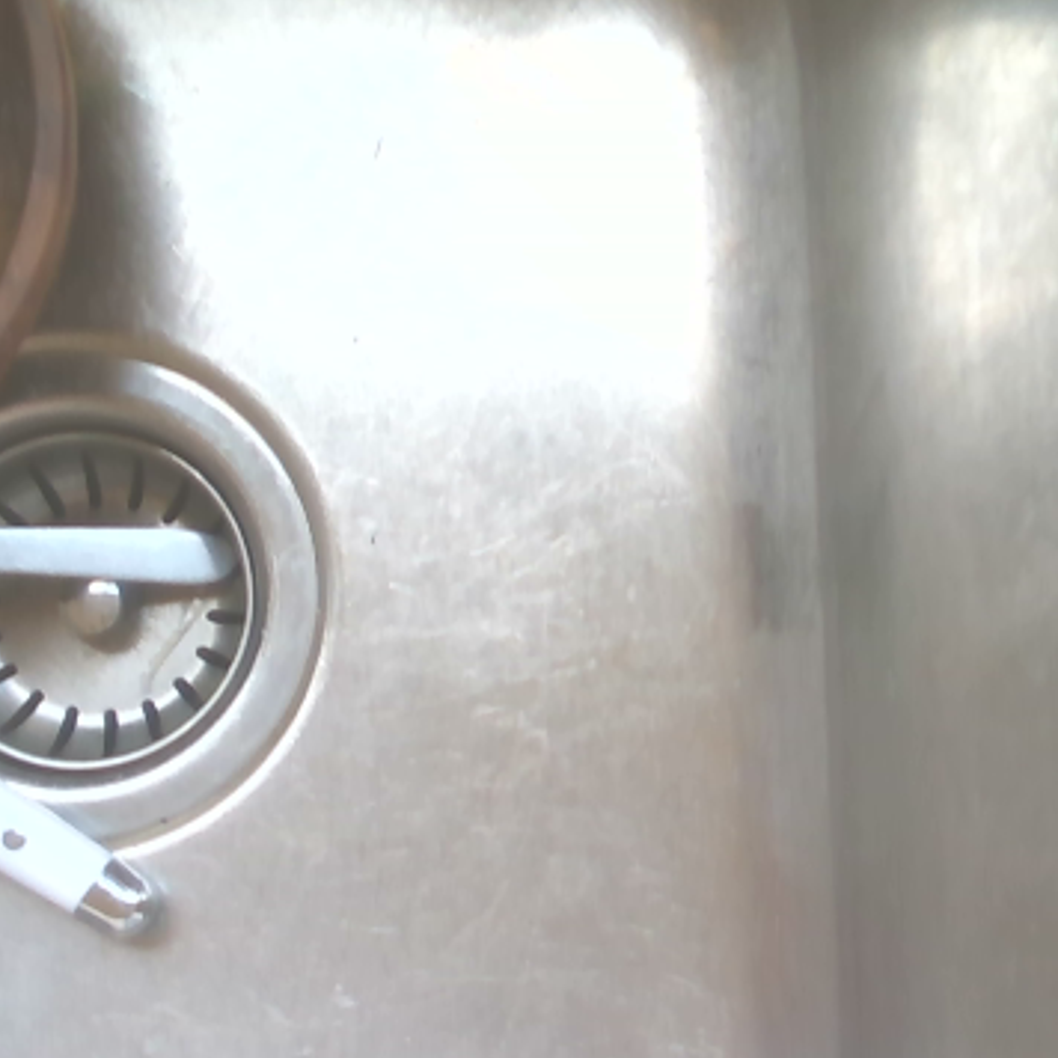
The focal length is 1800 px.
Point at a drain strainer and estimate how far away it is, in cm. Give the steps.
Pixel: (90, 676)
Opposite edges: (84, 435), (84, 768)
Apparent size = 768 - 435 = 333 px
Physical size ≈ 7.1 cm
Distance from the camera = focal length · physical size / apparent size = 1800 · 7.1 / 333 = 38.4 cm
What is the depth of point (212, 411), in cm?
38.0
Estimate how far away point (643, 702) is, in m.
0.375
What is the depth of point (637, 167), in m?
0.382
